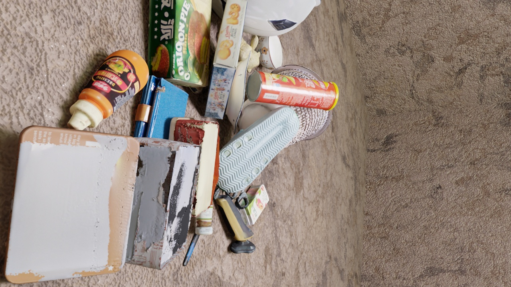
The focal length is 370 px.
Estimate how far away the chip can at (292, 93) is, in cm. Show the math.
Edges: (246, 85), (338, 96)
Actual size parallel to the image plane ≈ 21.5 cm
Size in the image = sqrt((338 - 246)^2 + (96 - 85)^2) = 93 px
Depth = focal length * actual size / size in the image = 370 * 21.5 / 93 = 85.5 cm
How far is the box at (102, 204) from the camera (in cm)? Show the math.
Edges: (12, 204), (192, 204)
Actual size parallel to the image plane ≈ 24.2 cm
Size in the image = 192 - 12 = 180 px
Depth = focal length * actual size / size in the image = 370 * 24.2 / 180 = 49.7 cm
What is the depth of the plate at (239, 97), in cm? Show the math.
Edges: (249, 53), (232, 124)
Actual size parallel to the image plane ≈ 17.3 cm
Size in the image = sqrt((249 - 232)^2 + (124 - 53)^2) = 73 px
Depth = focal length * actual size / size in the image = 370 * 17.3 / 73 = 87.7 cm
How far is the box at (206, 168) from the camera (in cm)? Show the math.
Edges: (194, 119), (194, 215)
Actual size parallel to the image plane ≈ 17.2 cm
Size in the image = 215 - 119 = 96 px
Depth = focal length * actual size / size in the image = 370 * 17.2 / 96 = 66.3 cm
